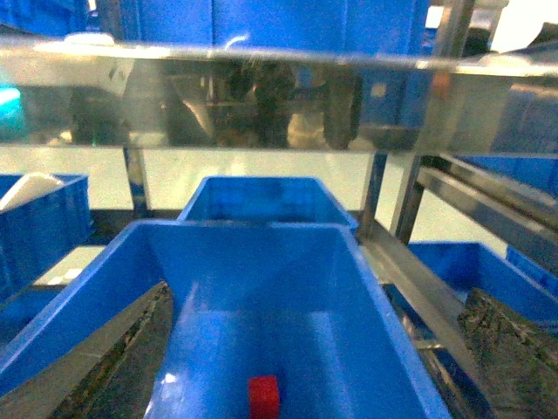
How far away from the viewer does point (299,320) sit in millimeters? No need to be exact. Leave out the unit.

614

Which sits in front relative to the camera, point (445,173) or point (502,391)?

point (502,391)

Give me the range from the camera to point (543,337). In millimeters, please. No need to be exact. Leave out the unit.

79

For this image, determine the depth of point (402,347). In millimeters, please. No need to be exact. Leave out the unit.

319

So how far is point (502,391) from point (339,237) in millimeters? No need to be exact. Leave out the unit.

492

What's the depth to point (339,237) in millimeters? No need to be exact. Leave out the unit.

574

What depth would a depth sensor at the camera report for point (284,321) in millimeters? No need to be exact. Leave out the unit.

611

